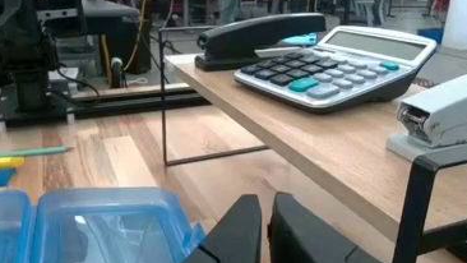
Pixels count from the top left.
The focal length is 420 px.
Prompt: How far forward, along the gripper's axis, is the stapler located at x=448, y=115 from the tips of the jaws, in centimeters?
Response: 12.6

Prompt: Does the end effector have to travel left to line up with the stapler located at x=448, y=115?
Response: no

